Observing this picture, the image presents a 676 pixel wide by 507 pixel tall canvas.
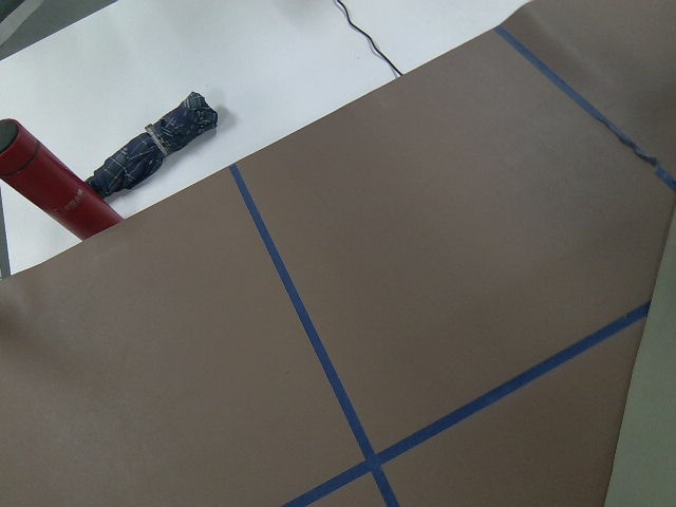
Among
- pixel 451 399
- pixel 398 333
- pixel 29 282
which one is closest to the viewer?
pixel 451 399

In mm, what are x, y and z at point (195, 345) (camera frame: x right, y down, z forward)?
(-153, 96, 528)

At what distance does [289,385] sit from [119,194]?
478 millimetres

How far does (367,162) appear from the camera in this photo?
0.60 m

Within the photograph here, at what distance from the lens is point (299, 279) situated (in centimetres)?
54.2

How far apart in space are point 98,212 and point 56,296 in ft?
0.41

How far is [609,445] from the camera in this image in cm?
41.2

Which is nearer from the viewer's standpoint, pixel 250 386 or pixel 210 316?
pixel 250 386

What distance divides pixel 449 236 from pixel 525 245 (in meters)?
0.08

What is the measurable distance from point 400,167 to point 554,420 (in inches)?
12.44

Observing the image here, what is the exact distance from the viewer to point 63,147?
0.86 metres

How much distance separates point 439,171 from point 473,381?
0.24 metres

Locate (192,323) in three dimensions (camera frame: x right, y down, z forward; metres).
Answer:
(-0.161, 0.074, 0.541)

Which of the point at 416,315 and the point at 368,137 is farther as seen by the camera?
the point at 368,137

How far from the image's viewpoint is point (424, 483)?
425 millimetres

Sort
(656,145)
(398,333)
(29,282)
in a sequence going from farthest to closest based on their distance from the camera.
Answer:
(29,282) → (656,145) → (398,333)

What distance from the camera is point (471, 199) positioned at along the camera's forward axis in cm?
54.6

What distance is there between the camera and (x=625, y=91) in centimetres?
57.1

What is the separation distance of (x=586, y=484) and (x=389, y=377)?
0.606 feet

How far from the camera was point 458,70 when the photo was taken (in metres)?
0.64

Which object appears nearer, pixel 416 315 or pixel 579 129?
pixel 416 315

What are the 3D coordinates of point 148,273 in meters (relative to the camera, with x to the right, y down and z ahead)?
(-0.226, 0.020, 0.584)

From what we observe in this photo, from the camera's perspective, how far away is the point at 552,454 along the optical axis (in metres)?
0.42
